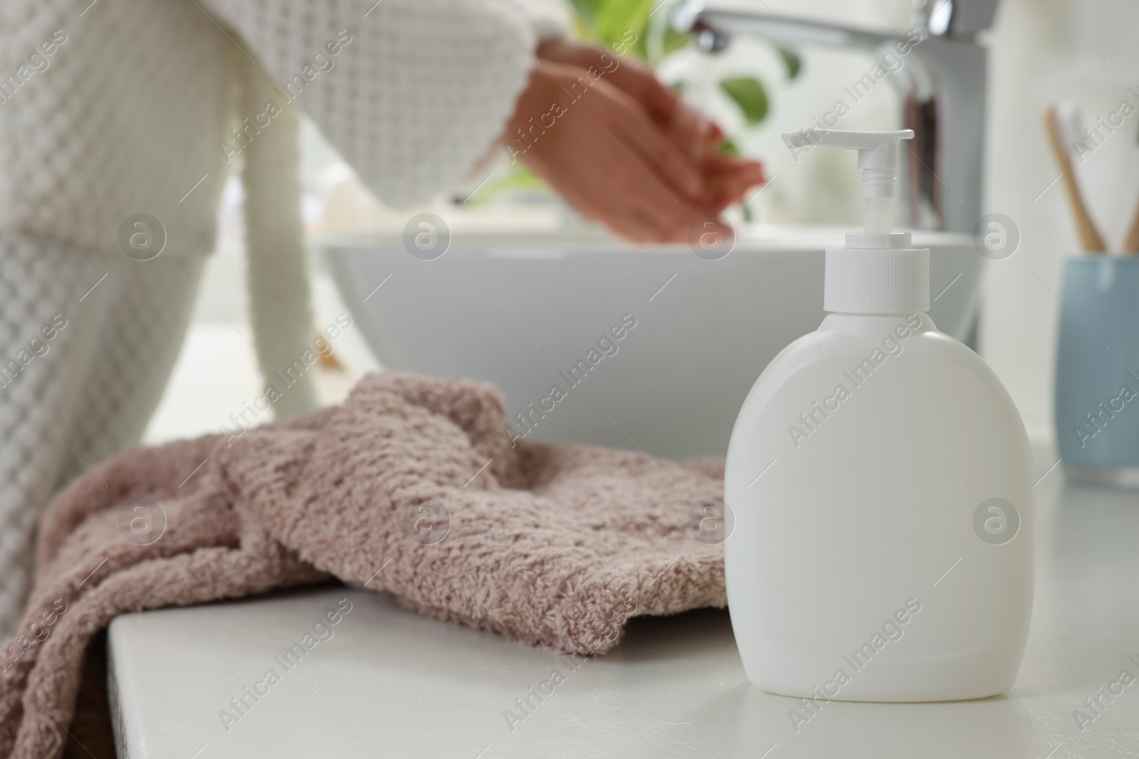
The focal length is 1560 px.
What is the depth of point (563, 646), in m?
0.558
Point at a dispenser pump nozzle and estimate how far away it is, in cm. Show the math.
Pixel: (874, 247)
Edge pixels: (856, 133), (885, 313)
Span in pixels = sqrt((885 - 856)^2 + (313 - 133)^2) = 182 px
Actual span ≈ 6.0 cm
Depth = focal length * actual span / span in pixels = 1560 * 6.0 / 182 = 51.4 cm
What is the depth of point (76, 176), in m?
0.708
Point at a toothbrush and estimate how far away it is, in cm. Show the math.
Pixel: (1063, 153)
Edge pixels: (1056, 104), (1091, 252)
Span in pixels = sqrt((1091 - 1056)^2 + (252 - 104)^2) = 152 px
Actual span ≈ 7.8 cm
Depth = focal length * actual span / span in pixels = 1560 * 7.8 / 152 = 80.1 cm
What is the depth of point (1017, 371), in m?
0.940
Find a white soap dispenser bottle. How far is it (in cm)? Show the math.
Pixel: (880, 489)
Edge pixels: (870, 134), (884, 699)
Span in pixels = sqrt((884 - 870)^2 + (699 - 134)^2) = 565 px
Actual span ≈ 18.6 cm
Depth = focal length * actual span / span in pixels = 1560 * 18.6 / 565 = 51.4 cm
